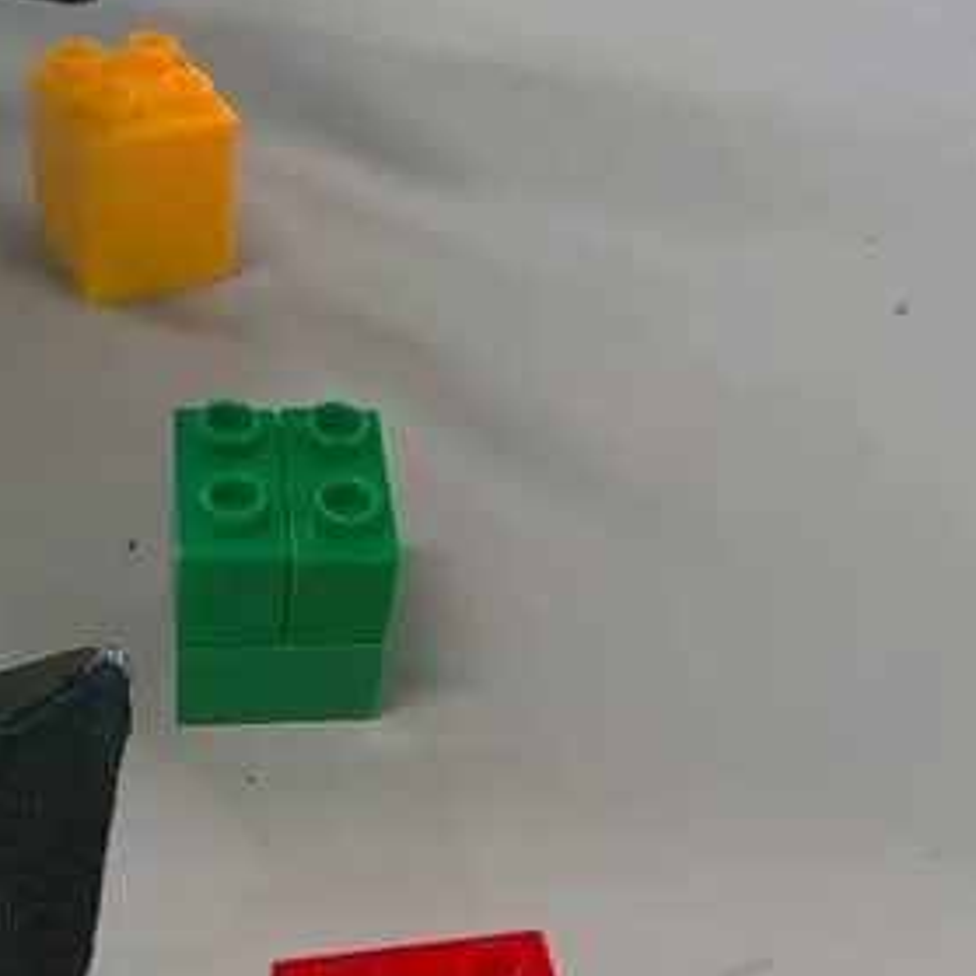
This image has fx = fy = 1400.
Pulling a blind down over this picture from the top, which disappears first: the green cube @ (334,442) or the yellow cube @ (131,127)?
the yellow cube
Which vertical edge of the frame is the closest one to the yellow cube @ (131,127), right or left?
left
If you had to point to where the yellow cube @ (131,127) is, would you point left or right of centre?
left
